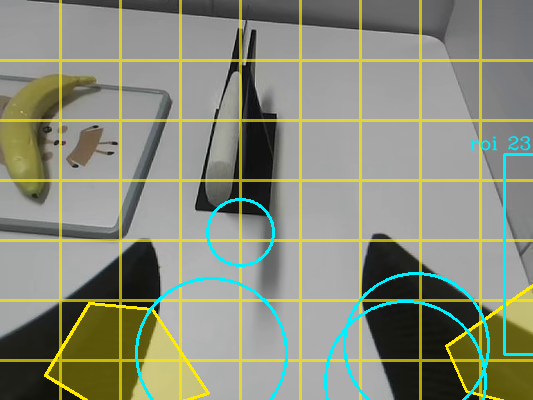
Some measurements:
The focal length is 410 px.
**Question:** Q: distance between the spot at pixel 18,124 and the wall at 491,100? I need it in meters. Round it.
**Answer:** 0.53 metres.

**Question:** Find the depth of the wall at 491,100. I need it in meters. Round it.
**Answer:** 0.49 metres.

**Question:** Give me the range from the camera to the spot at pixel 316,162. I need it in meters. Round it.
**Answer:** 0.48 metres.

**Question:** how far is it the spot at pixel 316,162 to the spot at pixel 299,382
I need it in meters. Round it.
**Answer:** 0.24 metres.

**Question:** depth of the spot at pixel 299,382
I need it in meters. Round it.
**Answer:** 0.33 metres.

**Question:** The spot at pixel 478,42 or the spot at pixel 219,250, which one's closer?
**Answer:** The spot at pixel 219,250.

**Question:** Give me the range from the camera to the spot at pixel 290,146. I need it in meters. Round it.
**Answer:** 0.49 metres.

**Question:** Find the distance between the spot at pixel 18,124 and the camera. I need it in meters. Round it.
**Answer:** 0.44 metres.

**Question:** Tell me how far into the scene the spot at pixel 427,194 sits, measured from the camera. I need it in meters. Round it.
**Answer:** 0.45 metres.

